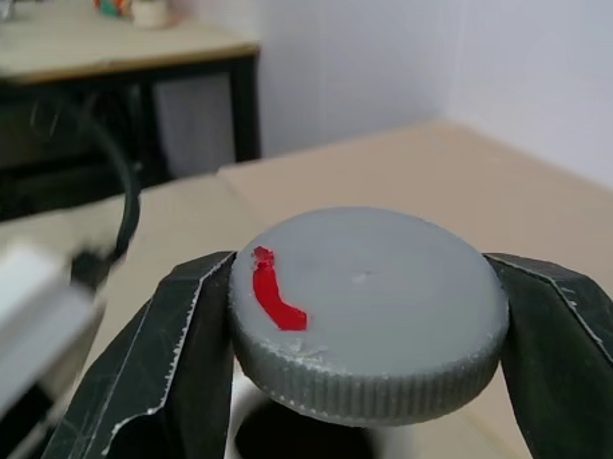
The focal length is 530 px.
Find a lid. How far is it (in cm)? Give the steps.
Pixel: (363, 328)
Endpoints: (232, 317), (507, 317)
Size in the image = 507 - 232 = 275 px
Actual size ≈ 4.4 cm
Depth = focal length × actual size / size in the image = 530 × 4.4 / 275 = 8.5 cm
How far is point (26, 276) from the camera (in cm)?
11.6
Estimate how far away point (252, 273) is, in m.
0.09
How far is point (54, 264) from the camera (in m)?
0.12
